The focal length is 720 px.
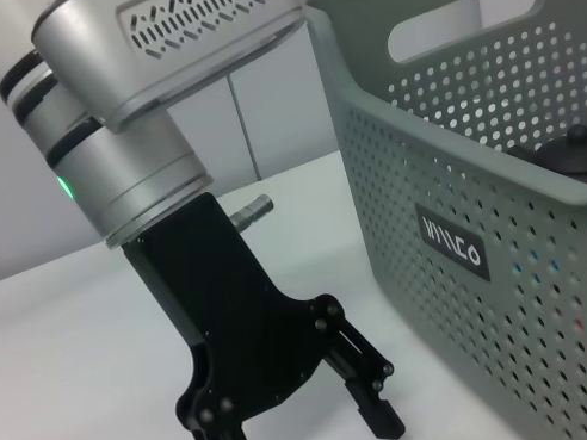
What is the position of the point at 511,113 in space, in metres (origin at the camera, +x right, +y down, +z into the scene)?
(0.153, -0.075, 0.521)

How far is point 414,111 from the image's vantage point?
1.618ft

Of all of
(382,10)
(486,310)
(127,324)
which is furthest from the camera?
(127,324)

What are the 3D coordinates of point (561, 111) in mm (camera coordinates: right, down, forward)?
(192, -78, 533)

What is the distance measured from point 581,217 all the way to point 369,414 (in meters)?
0.164

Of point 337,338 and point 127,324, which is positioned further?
point 127,324

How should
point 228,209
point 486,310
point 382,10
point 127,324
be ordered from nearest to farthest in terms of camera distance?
point 486,310
point 382,10
point 127,324
point 228,209

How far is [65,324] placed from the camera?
22.15 inches

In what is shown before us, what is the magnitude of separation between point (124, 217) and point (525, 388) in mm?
186

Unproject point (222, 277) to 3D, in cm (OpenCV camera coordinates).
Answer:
(-3.0, 2.4, 30.2)

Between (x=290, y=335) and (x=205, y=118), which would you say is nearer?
(x=290, y=335)

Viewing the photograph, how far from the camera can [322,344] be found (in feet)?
1.071

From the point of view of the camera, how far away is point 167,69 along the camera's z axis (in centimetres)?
25.6

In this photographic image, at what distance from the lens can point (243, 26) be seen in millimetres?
268

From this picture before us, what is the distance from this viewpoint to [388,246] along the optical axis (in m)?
0.419

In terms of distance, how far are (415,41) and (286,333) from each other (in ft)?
1.624

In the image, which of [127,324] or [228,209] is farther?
[228,209]

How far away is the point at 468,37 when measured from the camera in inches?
19.43

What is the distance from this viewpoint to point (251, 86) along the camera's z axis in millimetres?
696

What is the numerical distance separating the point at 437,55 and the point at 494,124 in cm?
7.1

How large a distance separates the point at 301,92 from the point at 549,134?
0.261 meters

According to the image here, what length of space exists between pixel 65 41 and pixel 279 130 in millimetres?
479

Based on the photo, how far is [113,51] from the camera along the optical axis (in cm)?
24.9
